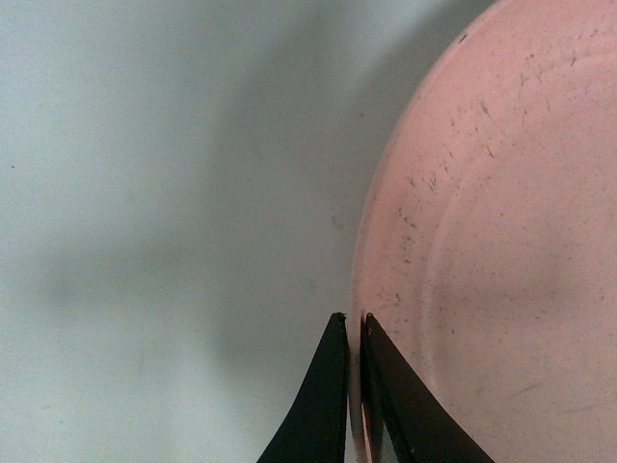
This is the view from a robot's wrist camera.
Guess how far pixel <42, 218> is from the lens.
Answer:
I'd estimate 12.8 cm.
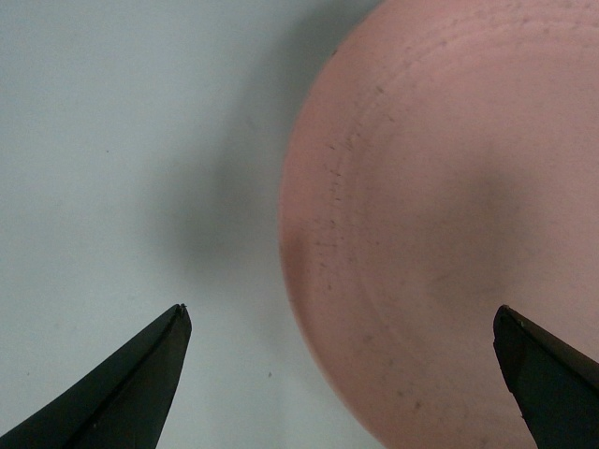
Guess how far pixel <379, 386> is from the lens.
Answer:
I'd estimate 15.7 cm.
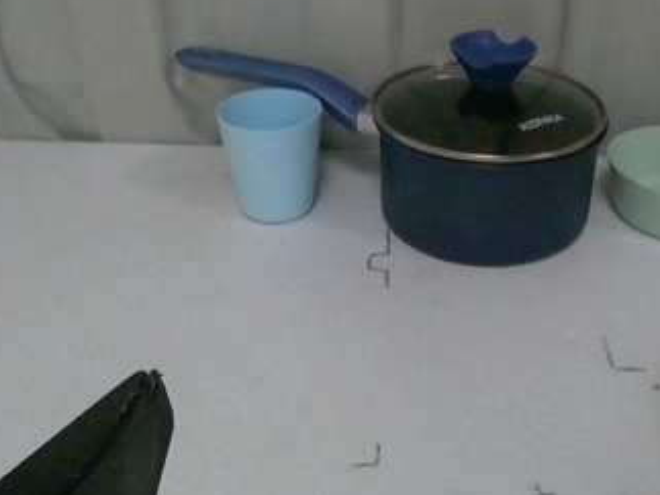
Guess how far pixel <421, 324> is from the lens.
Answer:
I'd estimate 52.7 cm.
